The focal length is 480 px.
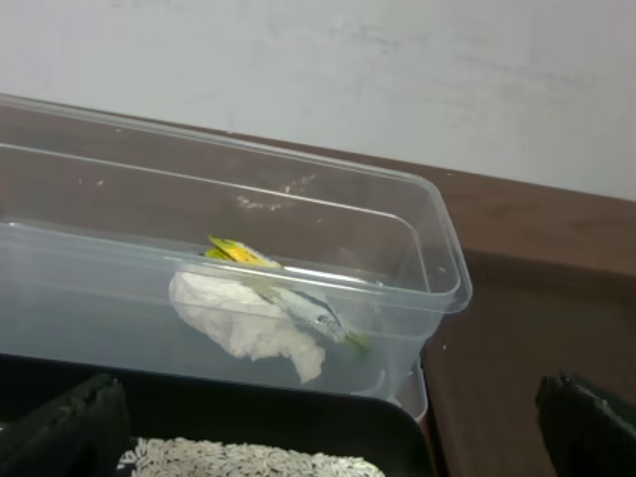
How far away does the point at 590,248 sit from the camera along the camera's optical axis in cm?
51.7

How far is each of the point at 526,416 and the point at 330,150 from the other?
390 mm

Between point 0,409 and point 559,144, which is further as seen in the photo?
point 559,144

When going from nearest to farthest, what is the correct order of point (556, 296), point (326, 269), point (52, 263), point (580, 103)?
point (52, 263)
point (326, 269)
point (556, 296)
point (580, 103)

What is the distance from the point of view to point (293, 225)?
0.36 meters

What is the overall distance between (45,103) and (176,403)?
47.8cm

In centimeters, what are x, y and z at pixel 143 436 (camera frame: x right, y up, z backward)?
(-8.9, -10.1, -25.0)

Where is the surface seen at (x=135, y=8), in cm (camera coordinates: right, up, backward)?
(-19.7, 24.9, -51.8)

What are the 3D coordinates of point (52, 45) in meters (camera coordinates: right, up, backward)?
(-0.296, 0.216, -0.537)

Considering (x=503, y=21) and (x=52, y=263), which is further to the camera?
(x=503, y=21)

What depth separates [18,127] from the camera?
319 mm

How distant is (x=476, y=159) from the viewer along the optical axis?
2.038 feet

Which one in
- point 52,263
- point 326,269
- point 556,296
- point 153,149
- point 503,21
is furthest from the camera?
point 503,21

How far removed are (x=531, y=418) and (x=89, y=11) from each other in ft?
1.86

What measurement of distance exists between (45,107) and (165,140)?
7.9 centimetres

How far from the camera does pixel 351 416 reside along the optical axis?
0.823 ft

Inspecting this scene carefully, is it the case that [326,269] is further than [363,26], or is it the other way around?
[363,26]

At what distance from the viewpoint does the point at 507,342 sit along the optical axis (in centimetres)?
36.3

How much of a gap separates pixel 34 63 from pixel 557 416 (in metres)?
0.63

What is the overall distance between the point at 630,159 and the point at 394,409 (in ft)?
1.86

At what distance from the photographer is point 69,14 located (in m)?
0.52

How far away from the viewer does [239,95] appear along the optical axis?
1.878 feet

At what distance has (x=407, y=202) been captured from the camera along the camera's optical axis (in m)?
0.34
